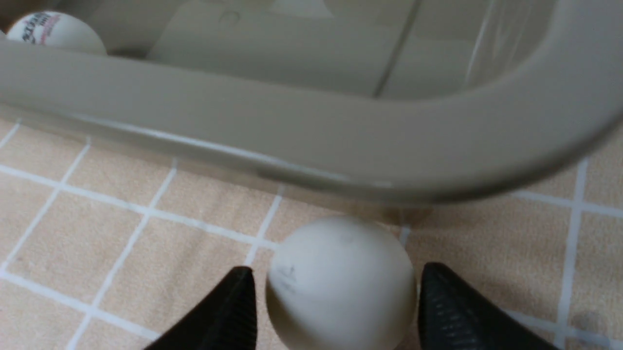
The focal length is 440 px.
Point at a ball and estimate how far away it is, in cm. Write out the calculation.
Position in the image: (342, 292)
Endpoints: (266, 283), (415, 283)
Size in the image = 415 - 266 = 149 px
True size ≈ 3.6 cm
Depth = focal length * true size / size in the image = 440 * 3.6 / 149 = 10.6 cm
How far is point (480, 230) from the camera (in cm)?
13.6
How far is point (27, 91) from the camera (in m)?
0.076
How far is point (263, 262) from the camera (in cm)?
14.5
